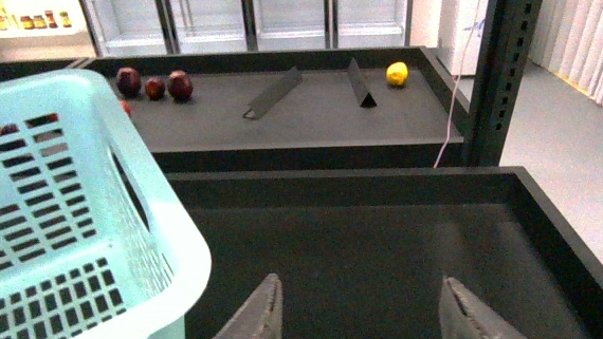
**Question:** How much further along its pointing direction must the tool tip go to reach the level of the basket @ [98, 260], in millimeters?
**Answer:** 271

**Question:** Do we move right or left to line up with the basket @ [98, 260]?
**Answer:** left

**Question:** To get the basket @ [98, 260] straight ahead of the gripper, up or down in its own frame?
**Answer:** down

